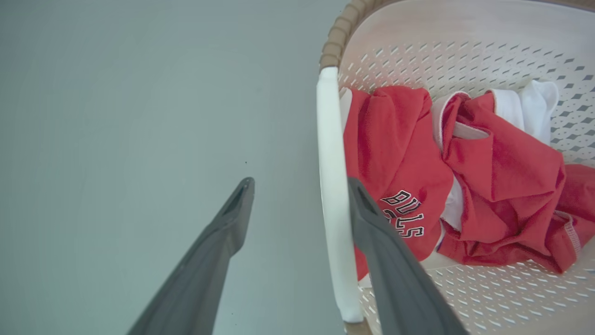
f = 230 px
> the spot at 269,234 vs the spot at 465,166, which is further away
The spot at 269,234
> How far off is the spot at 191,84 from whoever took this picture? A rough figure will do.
24 centimetres
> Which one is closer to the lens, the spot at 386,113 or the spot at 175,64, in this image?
The spot at 386,113
